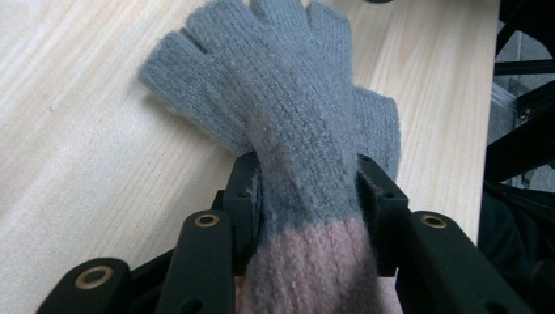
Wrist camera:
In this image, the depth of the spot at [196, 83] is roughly 9.2 cm.
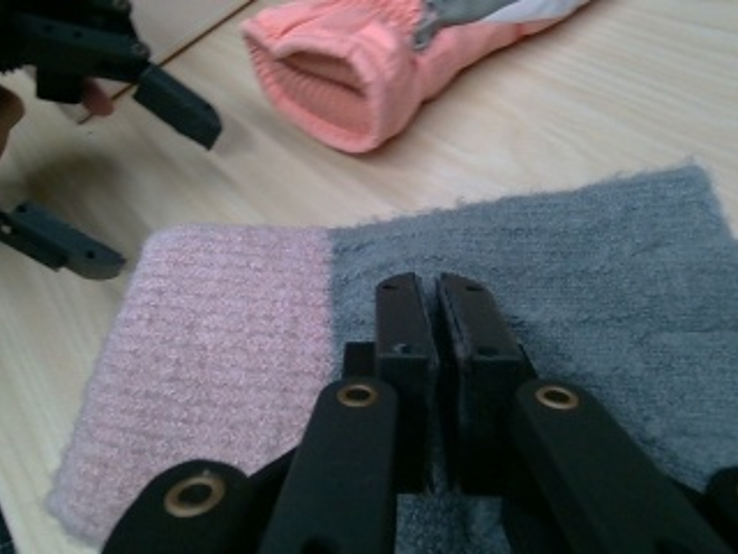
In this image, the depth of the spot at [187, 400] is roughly 14.5 cm.
